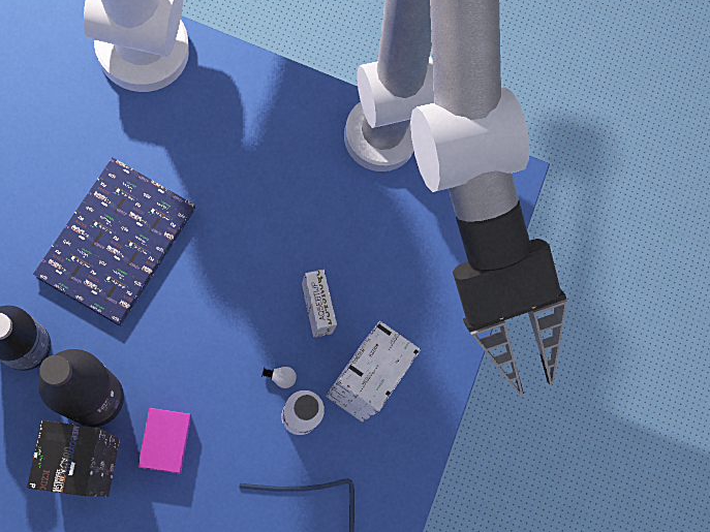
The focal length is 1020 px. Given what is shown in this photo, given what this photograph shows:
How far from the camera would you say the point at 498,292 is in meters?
0.989

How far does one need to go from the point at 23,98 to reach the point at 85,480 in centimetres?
58.5

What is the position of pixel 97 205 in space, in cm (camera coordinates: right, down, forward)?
(-34.9, -8.3, 138.0)

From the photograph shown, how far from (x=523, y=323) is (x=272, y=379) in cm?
90.5

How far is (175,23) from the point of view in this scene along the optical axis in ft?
4.434

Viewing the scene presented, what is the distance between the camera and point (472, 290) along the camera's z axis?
0.985m

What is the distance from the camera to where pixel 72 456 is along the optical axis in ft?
3.691

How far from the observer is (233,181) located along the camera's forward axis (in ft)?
4.698

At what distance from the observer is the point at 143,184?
1393mm

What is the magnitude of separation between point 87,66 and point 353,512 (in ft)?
2.376

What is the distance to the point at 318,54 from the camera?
2.221m

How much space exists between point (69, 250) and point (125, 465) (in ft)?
0.964

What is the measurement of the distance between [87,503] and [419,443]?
1.443 feet

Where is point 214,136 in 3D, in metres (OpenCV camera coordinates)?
(-0.199, -0.183, 1.443)

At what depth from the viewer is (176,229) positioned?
1.384m

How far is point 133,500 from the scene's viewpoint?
52.06 inches

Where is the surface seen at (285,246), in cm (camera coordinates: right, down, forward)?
(-9.7, -2.7, 141.9)

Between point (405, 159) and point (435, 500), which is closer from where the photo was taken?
point (405, 159)

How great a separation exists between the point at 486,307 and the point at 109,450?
533 millimetres
